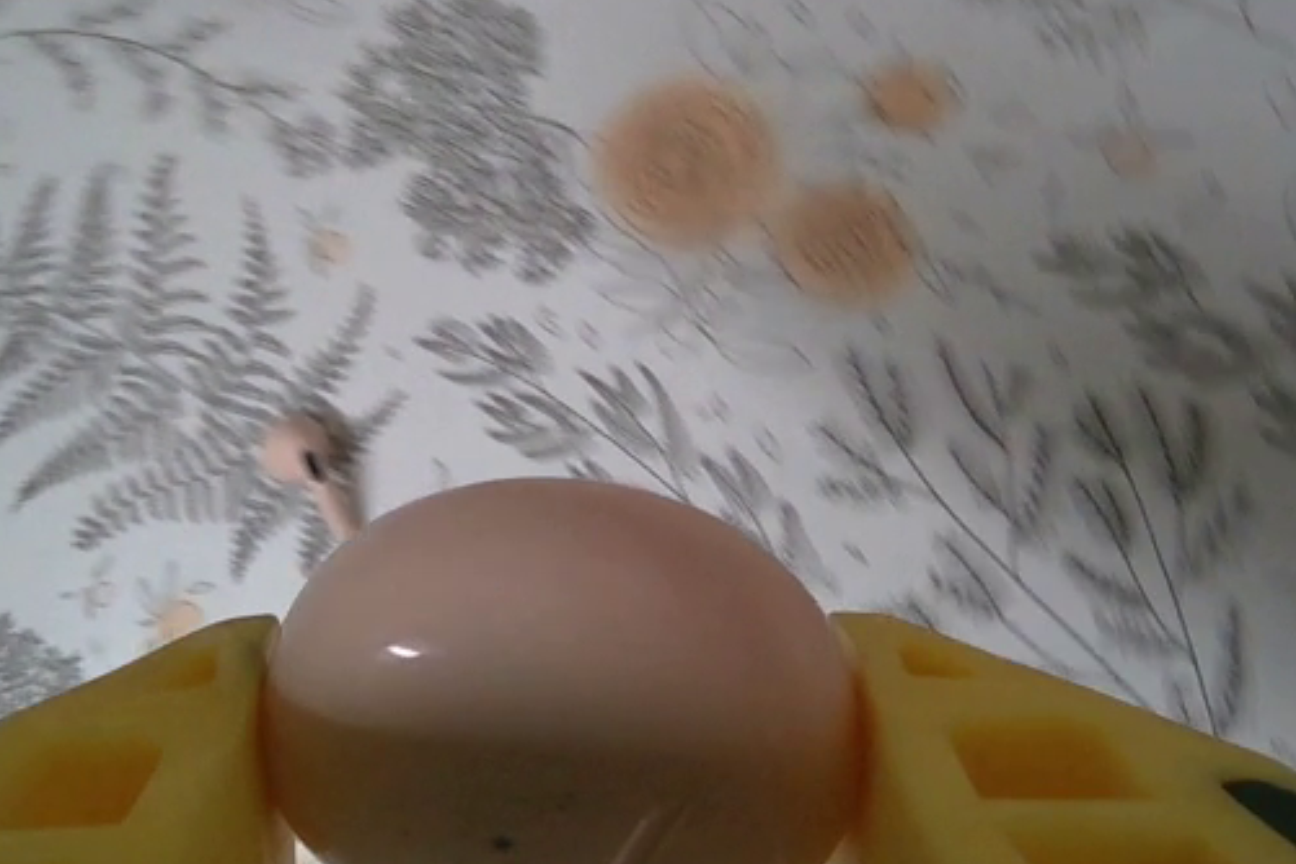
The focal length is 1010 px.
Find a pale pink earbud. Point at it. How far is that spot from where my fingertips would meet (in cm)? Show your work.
Where the fingertips would meet: pixel (555, 676), depth ~ 9.3 cm
Pale pink earbud: pixel (303, 453), depth ~ 23.6 cm
Ahead = object depth - fingertip depth = 23.6 - 9.3 = 14.3 cm
Right of the fingertips ~ -5.7 cm
Down from the fingertips ~ 0.2 cm
Straight-line distance = sqrt(ahead**2 + right**2 + down**2) = sqrt(14.3**2 + (-5.7)**2 + 0.2**2) = 15.4 cm
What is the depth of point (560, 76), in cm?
25.6
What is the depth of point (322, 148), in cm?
26.6
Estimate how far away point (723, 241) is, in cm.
23.8
